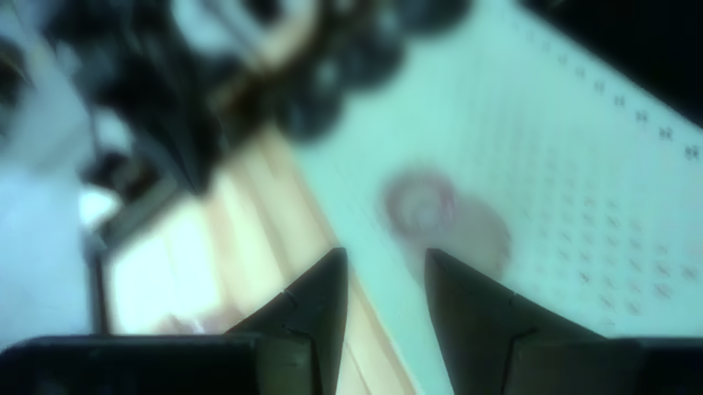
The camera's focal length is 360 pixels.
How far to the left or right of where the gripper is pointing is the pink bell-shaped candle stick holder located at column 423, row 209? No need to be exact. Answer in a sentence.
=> The left/right gap between the gripper fingers and the pink bell-shaped candle stick holder located at column 423, row 209 measures 0.07 meters to the right.
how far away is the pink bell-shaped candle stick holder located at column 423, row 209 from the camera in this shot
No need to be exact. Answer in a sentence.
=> In this image, the depth of the pink bell-shaped candle stick holder located at column 423, row 209 is roughly 0.40 meters.
